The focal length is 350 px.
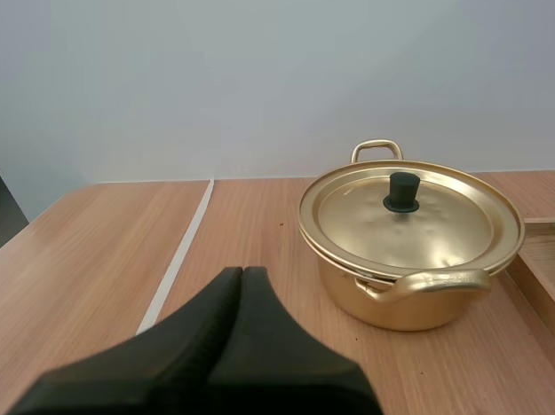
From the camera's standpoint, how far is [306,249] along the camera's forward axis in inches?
14.21

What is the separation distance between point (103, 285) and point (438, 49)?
446 millimetres

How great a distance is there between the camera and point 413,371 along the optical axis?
0.237 m

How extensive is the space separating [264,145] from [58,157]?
0.310 m

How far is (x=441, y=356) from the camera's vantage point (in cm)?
24.6

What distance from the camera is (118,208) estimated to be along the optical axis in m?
0.461

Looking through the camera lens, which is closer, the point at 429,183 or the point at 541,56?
the point at 429,183

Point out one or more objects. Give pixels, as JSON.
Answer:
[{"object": "lidded pot", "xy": [384, 309]}]

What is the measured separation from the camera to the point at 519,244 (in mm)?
229

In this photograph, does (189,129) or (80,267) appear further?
(189,129)

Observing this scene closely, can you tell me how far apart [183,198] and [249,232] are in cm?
13.1

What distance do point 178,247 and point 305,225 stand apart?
170 mm

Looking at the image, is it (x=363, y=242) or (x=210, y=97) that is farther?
(x=210, y=97)

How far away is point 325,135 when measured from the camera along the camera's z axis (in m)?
0.466

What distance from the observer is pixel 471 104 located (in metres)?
0.428

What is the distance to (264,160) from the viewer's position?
0.494m

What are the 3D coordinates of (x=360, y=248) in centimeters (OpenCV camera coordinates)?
(5.9, 3.0, 24.7)

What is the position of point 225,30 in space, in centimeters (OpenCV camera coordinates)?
(-6.1, -20.8, 40.3)
